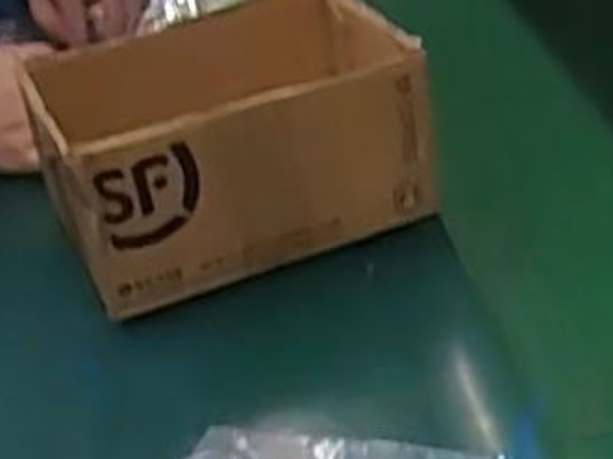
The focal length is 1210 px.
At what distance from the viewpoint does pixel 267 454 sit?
20.66 inches

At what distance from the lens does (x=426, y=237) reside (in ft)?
2.243

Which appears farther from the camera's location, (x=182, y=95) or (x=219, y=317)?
(x=219, y=317)

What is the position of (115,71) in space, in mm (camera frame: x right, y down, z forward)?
(-105, -87, 672)

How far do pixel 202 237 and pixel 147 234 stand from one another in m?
0.030

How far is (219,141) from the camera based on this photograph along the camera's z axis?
2.035 ft

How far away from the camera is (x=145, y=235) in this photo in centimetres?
62.5

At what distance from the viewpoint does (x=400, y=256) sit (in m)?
0.686

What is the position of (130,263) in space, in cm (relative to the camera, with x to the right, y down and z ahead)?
(-9.1, 1.8, 62.9)

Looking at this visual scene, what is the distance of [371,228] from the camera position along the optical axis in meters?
0.675

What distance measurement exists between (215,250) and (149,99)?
0.087m

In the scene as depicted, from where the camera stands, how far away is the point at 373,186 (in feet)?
2.171

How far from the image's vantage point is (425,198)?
67.4 centimetres

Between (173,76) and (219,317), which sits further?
(219,317)

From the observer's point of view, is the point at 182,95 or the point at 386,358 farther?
the point at 386,358

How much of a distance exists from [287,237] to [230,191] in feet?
0.148

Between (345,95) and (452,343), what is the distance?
0.530 feet

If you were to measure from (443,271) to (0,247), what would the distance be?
28.6cm

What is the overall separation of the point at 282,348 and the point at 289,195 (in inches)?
4.84

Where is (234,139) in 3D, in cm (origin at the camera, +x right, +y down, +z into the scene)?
(-3.7, -4.6, 62.4)

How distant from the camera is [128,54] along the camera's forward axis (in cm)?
69.7
